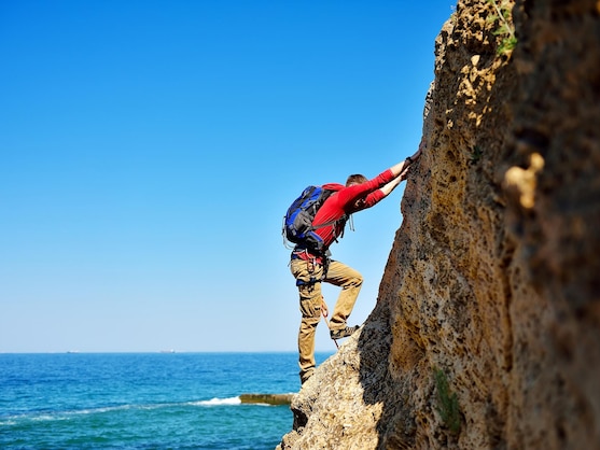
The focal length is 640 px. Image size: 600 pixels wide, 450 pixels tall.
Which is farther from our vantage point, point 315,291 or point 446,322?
point 315,291

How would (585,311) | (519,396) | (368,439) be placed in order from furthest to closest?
(368,439), (519,396), (585,311)

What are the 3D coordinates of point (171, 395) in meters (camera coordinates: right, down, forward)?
(-10.53, 14.03, 52.23)

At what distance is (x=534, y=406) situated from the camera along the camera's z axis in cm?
310

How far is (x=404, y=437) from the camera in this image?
18.9 feet

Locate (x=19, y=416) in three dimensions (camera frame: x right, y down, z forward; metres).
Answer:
(-15.91, 10.87, 36.16)

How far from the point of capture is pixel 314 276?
885cm

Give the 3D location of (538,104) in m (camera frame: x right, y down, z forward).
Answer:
(1.19, -0.60, 3.18)

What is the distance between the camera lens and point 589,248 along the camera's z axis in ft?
7.66

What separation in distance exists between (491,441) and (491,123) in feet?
7.06

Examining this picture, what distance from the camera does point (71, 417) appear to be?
1387 inches

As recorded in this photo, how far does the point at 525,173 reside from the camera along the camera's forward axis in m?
3.12

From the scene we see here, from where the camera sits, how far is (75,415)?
3652 centimetres

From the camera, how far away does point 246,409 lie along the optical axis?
37.8 m

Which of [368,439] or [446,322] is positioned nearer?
[446,322]

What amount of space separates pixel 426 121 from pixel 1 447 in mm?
24058

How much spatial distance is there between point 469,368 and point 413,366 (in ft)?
4.69

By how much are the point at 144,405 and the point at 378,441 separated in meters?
39.3

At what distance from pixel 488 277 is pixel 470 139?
1156 mm

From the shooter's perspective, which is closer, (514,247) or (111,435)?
(514,247)

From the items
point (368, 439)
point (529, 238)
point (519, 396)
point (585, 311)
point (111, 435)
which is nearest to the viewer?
point (585, 311)

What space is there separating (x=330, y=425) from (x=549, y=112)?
5010mm

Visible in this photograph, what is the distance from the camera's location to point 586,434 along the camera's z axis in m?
2.42
